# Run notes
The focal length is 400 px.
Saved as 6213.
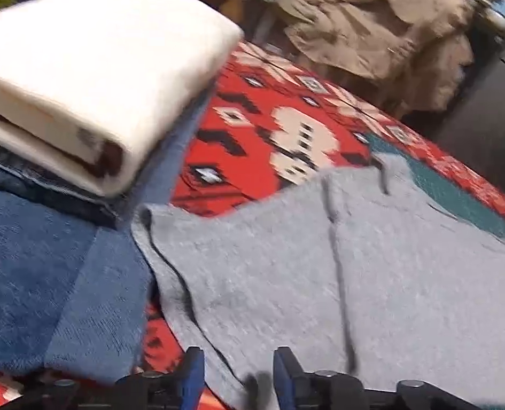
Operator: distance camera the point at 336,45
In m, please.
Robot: roughly 0.978 metres
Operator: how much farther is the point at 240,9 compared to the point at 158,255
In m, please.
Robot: roughly 1.382 metres
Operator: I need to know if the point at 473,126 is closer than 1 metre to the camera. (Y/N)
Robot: N
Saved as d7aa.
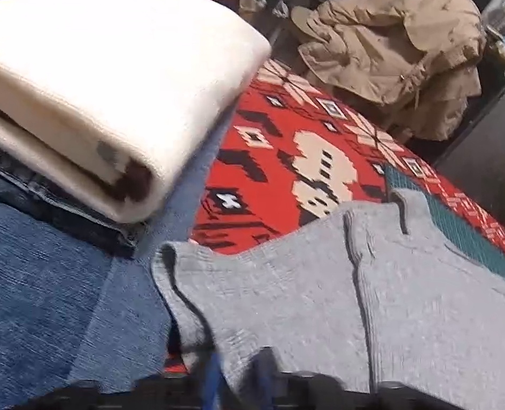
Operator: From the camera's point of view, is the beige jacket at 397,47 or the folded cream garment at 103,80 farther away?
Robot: the beige jacket
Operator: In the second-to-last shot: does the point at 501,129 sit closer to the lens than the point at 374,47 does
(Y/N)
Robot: N
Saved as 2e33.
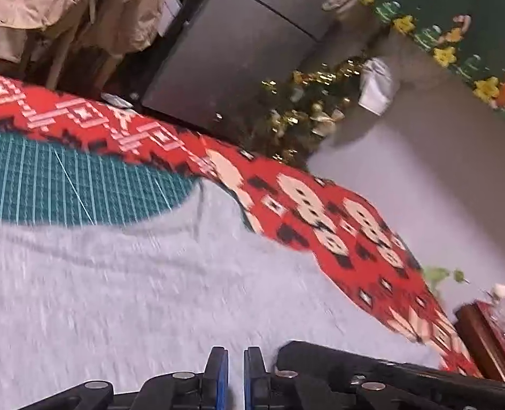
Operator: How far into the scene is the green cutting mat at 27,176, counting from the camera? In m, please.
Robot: roughly 0.223 metres
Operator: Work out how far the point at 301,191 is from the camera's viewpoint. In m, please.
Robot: roughly 0.472 metres
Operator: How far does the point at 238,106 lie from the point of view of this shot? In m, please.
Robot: roughly 1.614 metres
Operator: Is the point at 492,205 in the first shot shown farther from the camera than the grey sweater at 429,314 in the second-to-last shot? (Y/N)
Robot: Y
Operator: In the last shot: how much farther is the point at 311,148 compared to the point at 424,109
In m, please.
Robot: roughly 0.323 metres
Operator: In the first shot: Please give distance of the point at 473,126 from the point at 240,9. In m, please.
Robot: roughly 1.101 metres
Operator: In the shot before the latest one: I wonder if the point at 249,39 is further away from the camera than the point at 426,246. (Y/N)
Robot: N
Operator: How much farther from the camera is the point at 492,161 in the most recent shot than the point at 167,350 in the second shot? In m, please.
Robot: 0.829 metres
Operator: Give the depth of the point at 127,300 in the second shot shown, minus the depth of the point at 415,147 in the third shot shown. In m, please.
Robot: -1.071 metres
